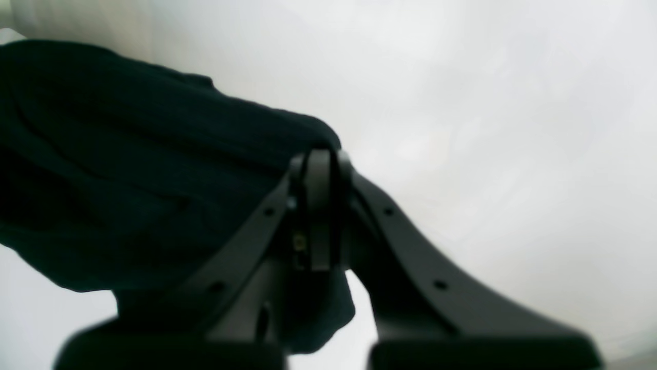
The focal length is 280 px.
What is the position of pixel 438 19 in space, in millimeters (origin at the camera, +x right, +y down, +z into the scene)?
(174, -263, 445)

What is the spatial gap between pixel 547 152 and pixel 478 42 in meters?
0.260

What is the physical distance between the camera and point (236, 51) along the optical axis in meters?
0.591

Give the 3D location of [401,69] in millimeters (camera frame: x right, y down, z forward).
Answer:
(132, -212, 513)

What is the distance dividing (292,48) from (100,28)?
49.5 cm

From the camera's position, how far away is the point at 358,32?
49.4 centimetres

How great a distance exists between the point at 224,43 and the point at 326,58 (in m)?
0.228

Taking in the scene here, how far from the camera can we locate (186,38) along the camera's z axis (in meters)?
0.609

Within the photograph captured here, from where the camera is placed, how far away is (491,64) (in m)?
0.462

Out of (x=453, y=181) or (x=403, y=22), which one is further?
(x=453, y=181)

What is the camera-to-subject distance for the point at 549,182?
1.889ft

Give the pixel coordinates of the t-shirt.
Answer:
(128, 169)

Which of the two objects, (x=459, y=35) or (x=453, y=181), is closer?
(x=459, y=35)

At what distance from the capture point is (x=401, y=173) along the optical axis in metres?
0.681

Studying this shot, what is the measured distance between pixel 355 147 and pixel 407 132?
0.126 m

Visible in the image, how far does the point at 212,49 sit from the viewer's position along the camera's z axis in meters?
0.606

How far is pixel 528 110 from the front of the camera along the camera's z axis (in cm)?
49.3
